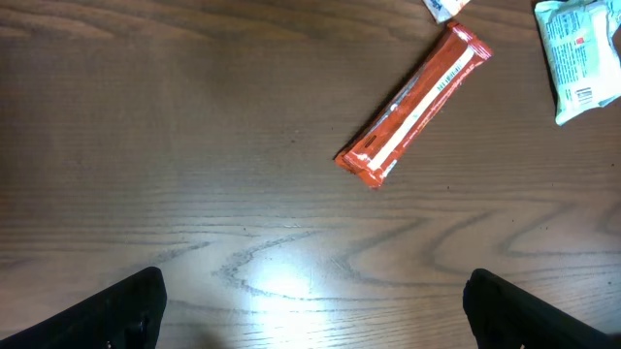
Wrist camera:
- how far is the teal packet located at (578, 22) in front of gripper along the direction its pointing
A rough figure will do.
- 0.30 m
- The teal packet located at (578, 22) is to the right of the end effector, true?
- yes
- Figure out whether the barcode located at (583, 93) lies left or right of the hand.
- right
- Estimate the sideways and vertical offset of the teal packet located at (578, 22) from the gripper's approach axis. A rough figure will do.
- right by 0.28 m, up by 0.07 m
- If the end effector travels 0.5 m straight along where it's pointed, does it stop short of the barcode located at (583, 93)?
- no
